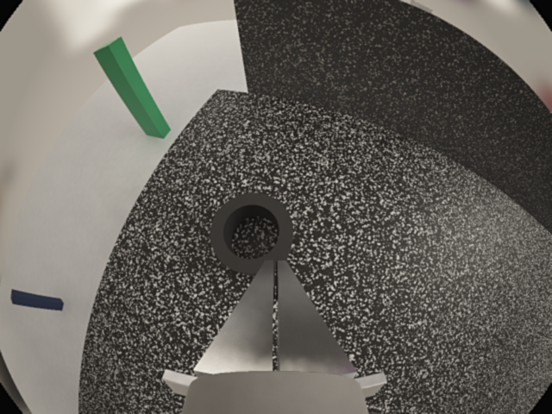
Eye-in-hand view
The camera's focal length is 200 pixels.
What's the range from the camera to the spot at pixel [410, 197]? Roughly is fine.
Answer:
33 centimeters
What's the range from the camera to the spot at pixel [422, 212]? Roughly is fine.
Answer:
32 centimeters
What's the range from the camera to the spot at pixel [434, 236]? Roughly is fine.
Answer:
30 centimeters
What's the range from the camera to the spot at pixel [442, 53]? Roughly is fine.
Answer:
27 centimeters
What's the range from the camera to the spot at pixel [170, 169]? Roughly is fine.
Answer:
37 centimeters
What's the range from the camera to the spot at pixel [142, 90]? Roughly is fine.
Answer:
117 centimeters
